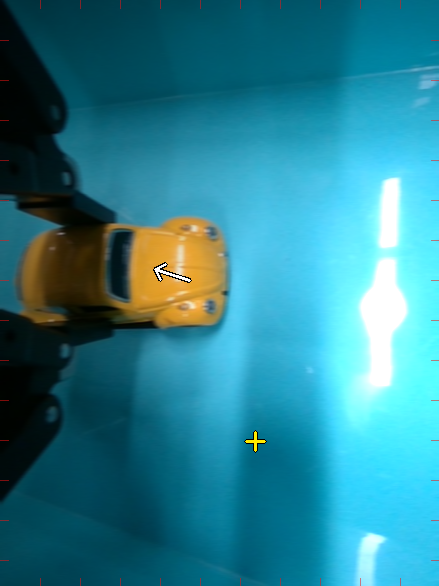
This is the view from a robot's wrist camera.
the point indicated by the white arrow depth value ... 0.136 meters
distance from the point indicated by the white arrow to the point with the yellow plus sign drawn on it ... 0.080 meters
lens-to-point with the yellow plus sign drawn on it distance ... 0.145 meters
